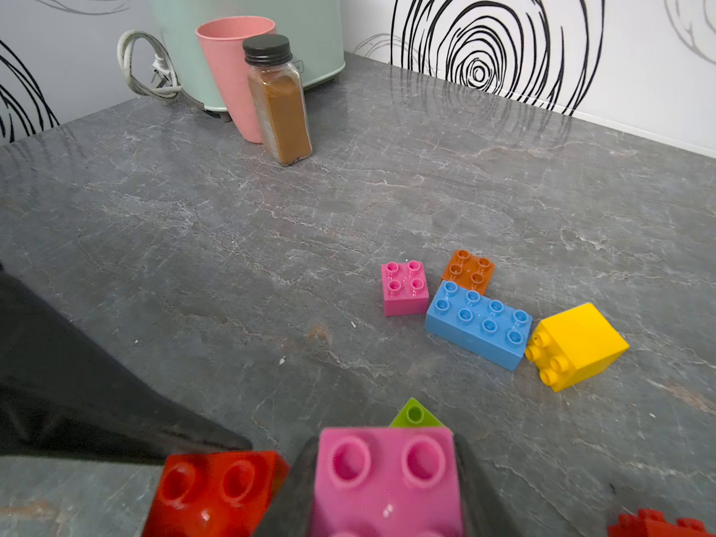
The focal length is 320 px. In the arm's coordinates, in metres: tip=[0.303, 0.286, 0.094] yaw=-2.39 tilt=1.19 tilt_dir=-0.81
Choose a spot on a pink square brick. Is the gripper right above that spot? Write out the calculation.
Pink square brick: at (385, 484)
Where the gripper would land: (386, 452)
Offset right in the image: about 0.000 m
Offset up in the image: about -0.012 m
Image right, in the arm's axes = (cos(yaw), sin(yaw)) = (cos(-2.39), sin(-2.39)) = (-0.731, -0.683)
Image up, in the arm's axes = (-sin(yaw), cos(yaw)) = (0.683, -0.731)
Move = offset right * image right + offset up * image up = 0.000 * (-0.731, -0.683) + (-0.012) * (0.683, -0.731) = (-0.008, 0.009) m
Goal = tip + move = (0.303, 0.286) + (-0.008, 0.009) = (0.295, 0.295) m
Distance to move = sqrt((-0.008)^2 + 0.009^2) = 0.012 m
Lined up (within 0.02 m)? 0.012 < 0.02, so yes
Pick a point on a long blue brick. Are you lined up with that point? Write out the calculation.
Long blue brick: at (468, 317)
Where the gripper would land: (386, 452)
Offset right in the image: about 0.052 m
Offset up in the image: about 0.094 m
Image right, in the arm's axes = (cos(yaw), sin(yaw)) = (cos(-2.39), sin(-2.39)) = (-0.731, -0.683)
Image up, in the arm's axes = (-sin(yaw), cos(yaw)) = (0.683, -0.731)
Move = offset right * image right + offset up * image up = 0.052 * (-0.731, -0.683) + 0.094 * (0.683, -0.731) = (0.026, -0.104) m
Goal = tip + move = (0.303, 0.286) + (0.026, -0.104) = (0.329, 0.182) m
Distance to move = sqrt(0.026^2 + (-0.104)^2) = 0.107 m
Lined up (within 0.02 m)? 0.107 >= 0.02, so no
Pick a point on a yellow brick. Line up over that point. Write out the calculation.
Yellow brick: at (576, 343)
Where the gripper would land: (386, 452)
Offset right in the image: about 0.109 m
Offset up in the image: about 0.069 m
Image right, in the arm's axes = (cos(yaw), sin(yaw)) = (cos(-2.39), sin(-2.39)) = (-0.731, -0.683)
Image up, in the arm's axes = (-sin(yaw), cos(yaw)) = (0.683, -0.731)
Move = offset right * image right + offset up * image up = 0.109 * (-0.731, -0.683) + 0.069 * (0.683, -0.731) = (-0.033, -0.125) m
Goal = tip + move = (0.303, 0.286) + (-0.033, -0.125) = (0.270, 0.161) m
Distance to move = sqrt((-0.033)^2 + (-0.125)^2) = 0.129 m
Lined up before the move (within 0.02 m)? 0.129 >= 0.02, so no
